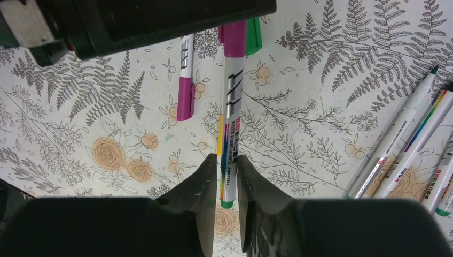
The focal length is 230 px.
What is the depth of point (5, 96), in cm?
26.2
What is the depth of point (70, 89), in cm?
24.5
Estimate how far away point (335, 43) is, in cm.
18.9
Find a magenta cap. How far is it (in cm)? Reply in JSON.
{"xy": [186, 97], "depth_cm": 21.5}
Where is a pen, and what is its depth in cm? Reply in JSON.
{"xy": [376, 163], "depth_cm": 20.1}
